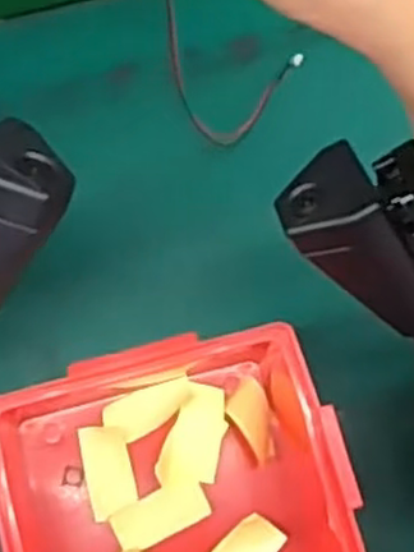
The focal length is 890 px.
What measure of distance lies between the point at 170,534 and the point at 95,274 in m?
0.12

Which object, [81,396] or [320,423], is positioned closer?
[320,423]

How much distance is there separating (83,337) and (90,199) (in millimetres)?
62

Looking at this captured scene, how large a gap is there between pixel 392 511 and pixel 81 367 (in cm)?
15.8

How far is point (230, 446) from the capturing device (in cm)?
38.0

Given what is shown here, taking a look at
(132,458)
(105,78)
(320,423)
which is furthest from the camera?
(105,78)

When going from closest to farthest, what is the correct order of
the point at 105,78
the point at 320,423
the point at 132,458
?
the point at 320,423, the point at 132,458, the point at 105,78

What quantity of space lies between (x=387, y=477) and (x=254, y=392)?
0.07m

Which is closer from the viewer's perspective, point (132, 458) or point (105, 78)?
point (132, 458)

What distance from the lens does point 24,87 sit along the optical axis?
403 mm

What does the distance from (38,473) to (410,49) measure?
250 millimetres

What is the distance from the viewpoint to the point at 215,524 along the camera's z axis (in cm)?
37.4

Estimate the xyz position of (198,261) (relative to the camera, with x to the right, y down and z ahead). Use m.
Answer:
(-0.004, -0.007, 0.407)

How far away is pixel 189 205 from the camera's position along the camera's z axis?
0.41 meters

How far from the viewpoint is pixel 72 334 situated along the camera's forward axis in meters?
0.39

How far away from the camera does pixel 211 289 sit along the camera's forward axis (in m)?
0.41

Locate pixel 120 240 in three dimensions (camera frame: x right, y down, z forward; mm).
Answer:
(-39, -16, 399)

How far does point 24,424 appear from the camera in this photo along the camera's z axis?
37.8 cm

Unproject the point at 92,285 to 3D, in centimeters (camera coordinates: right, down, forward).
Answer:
(-5.1, 0.4, 39.7)

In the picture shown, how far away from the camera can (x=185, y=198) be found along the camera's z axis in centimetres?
40.4

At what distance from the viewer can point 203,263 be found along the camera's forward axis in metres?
0.41

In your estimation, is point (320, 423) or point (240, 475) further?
point (240, 475)

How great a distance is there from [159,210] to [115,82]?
0.07 m
